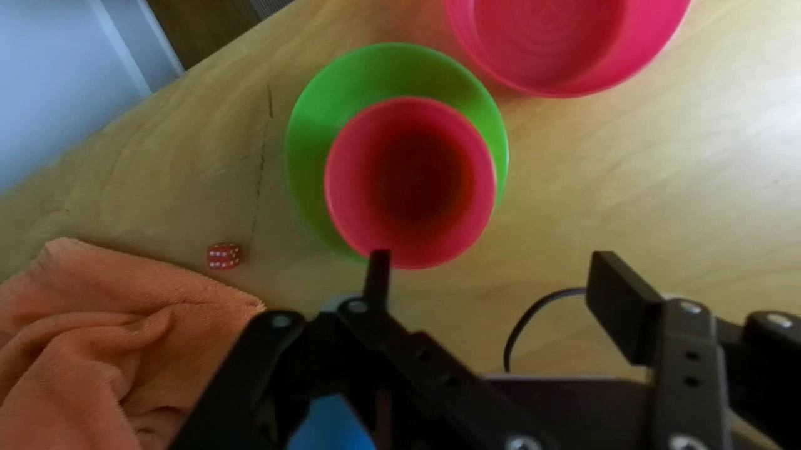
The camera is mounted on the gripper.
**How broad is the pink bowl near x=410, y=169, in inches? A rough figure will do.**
3 in

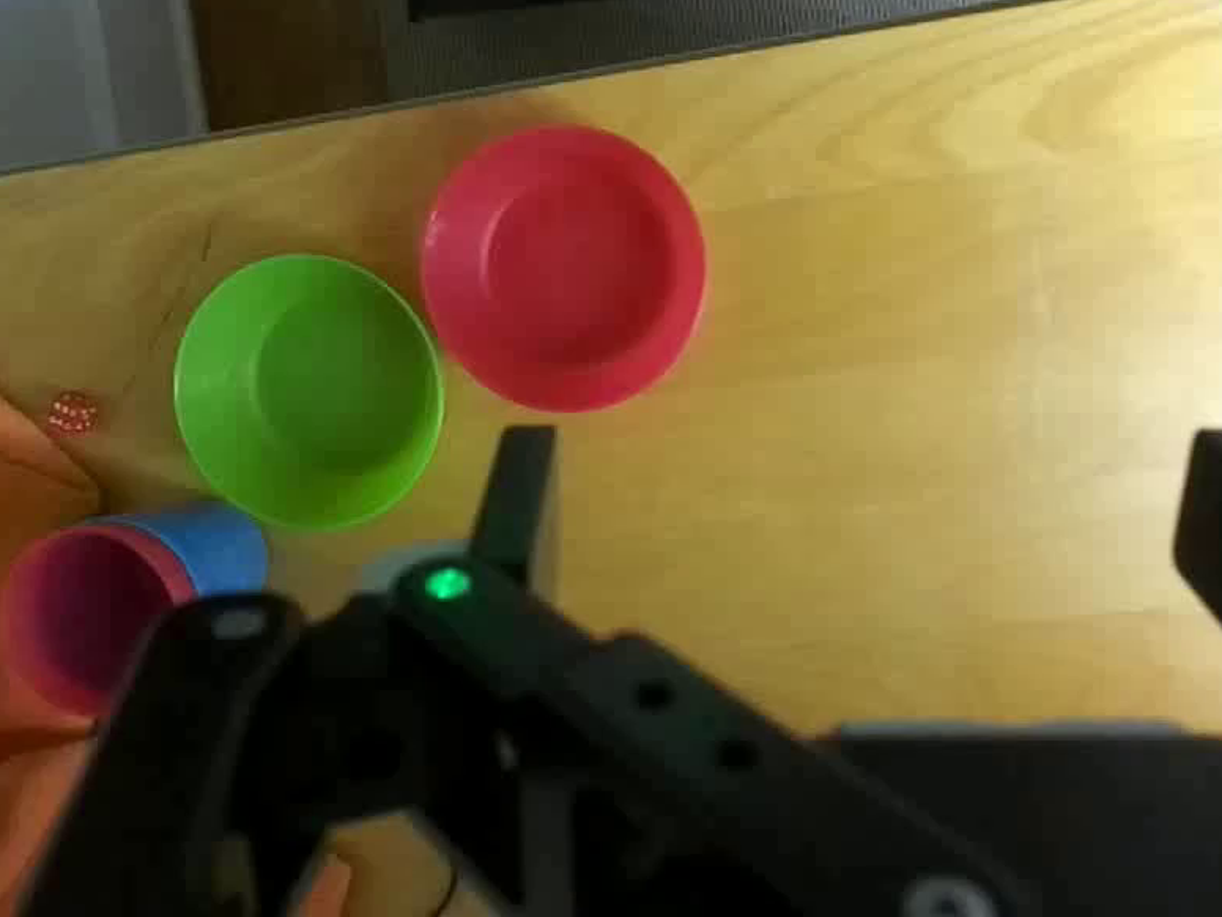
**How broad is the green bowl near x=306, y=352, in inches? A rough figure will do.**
5 in

